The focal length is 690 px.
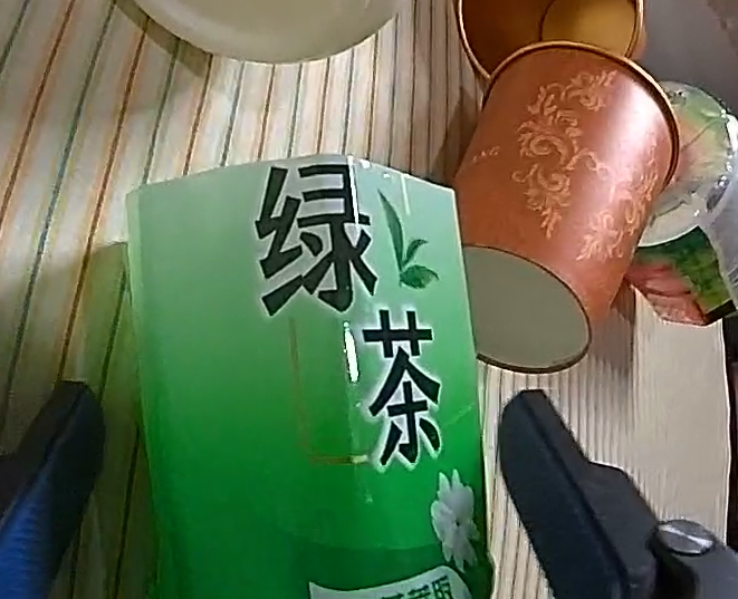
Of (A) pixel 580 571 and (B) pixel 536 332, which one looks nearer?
(A) pixel 580 571

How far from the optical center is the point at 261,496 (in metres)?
0.091

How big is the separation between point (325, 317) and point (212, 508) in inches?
1.23

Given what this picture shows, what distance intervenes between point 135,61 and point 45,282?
0.178ft

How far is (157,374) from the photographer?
0.097 meters

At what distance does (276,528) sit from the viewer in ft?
0.294

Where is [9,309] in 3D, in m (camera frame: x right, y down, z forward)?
(-0.063, 0.003, 0.111)

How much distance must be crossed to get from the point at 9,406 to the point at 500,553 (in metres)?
0.168

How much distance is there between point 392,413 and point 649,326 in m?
0.308

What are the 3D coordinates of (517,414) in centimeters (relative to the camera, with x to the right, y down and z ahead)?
(2.5, 2.0, 11.4)

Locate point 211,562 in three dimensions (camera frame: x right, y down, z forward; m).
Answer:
(-0.021, 0.038, 0.091)

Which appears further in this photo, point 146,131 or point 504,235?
point 504,235

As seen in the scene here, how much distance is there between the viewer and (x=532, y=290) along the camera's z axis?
0.568ft

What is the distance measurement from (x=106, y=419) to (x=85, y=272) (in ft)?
0.094

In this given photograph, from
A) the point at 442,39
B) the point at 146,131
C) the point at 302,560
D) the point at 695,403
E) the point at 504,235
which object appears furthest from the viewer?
the point at 695,403

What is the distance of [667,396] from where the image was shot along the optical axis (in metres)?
0.372

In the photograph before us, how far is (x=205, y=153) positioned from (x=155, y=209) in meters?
0.054

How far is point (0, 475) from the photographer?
84 millimetres

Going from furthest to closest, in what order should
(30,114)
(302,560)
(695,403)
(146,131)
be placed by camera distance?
(695,403) > (146,131) > (30,114) > (302,560)

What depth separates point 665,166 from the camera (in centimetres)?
21.0

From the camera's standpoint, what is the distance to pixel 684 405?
398 millimetres

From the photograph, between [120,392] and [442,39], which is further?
[442,39]

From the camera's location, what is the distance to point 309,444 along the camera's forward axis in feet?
0.300
